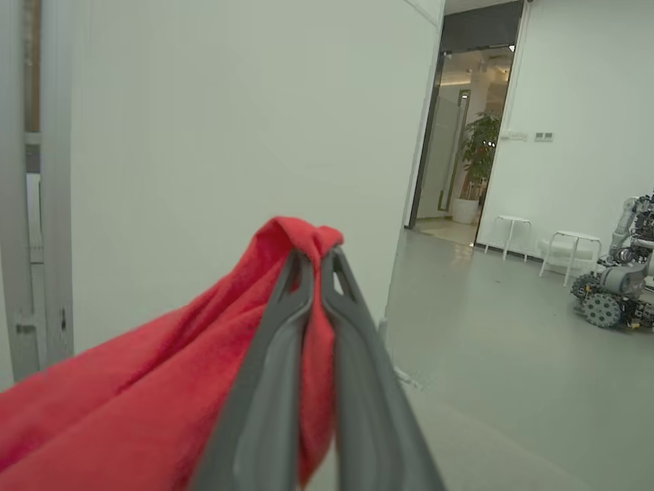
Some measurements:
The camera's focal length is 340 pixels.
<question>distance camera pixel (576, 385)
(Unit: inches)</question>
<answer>63.4 in</answer>
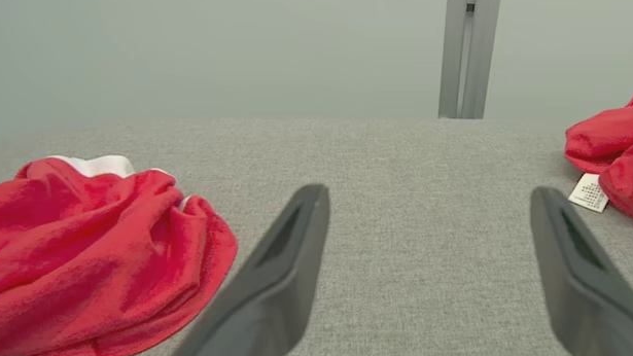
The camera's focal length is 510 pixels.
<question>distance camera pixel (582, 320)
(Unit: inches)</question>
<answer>3.0 in</answer>
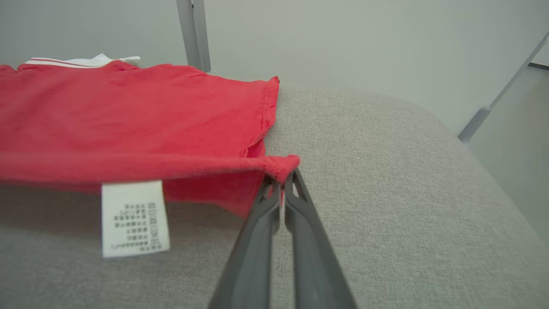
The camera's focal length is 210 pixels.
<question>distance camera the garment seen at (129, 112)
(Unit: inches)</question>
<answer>9.6 in</answer>
